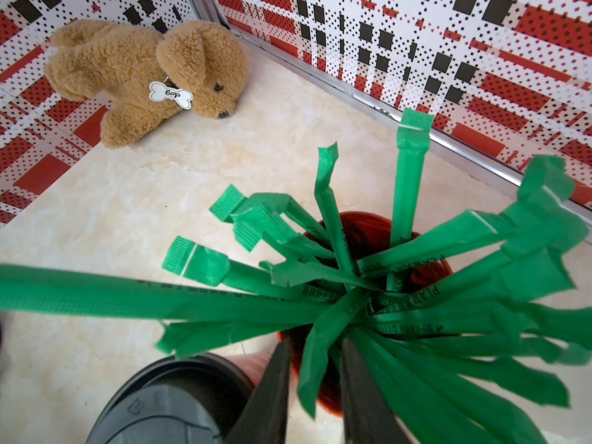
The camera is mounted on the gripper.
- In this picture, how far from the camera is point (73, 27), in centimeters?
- 33.2 cm
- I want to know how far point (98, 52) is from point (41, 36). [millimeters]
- 139 mm
